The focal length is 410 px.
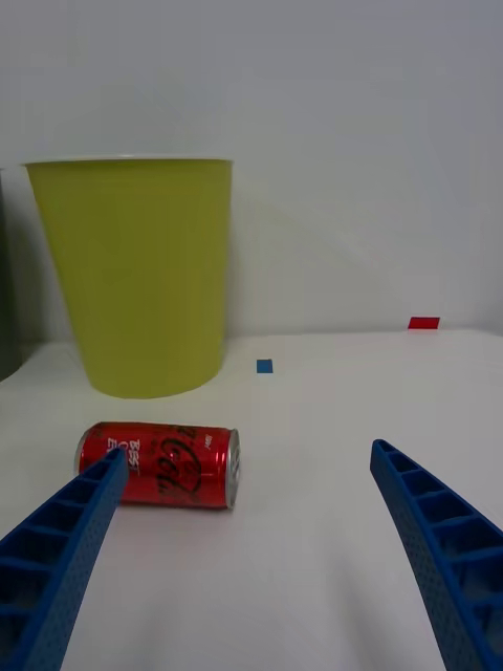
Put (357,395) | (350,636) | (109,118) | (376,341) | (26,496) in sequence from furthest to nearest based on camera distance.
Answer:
(376,341) > (109,118) > (357,395) > (26,496) > (350,636)

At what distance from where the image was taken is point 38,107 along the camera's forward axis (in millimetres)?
475

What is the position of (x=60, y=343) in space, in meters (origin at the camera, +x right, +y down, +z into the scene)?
(-0.268, 0.010, 0.578)

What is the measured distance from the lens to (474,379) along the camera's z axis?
1.514 ft

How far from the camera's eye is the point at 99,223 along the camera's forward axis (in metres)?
0.35

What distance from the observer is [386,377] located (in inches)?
18.31

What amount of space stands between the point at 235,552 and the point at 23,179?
0.49 metres

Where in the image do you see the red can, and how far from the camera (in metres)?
(159, 463), 0.264 metres

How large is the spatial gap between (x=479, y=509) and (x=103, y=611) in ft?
0.81

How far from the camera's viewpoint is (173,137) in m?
0.50

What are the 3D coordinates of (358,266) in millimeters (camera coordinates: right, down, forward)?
(152, -97, 575)

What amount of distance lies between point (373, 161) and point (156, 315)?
0.34 metres

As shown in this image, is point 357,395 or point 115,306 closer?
point 115,306

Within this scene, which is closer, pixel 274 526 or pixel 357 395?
pixel 274 526

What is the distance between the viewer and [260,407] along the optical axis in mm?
410

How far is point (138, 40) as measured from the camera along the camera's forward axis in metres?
0.46

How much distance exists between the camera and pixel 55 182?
1.120 ft

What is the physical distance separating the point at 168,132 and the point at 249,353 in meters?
0.29
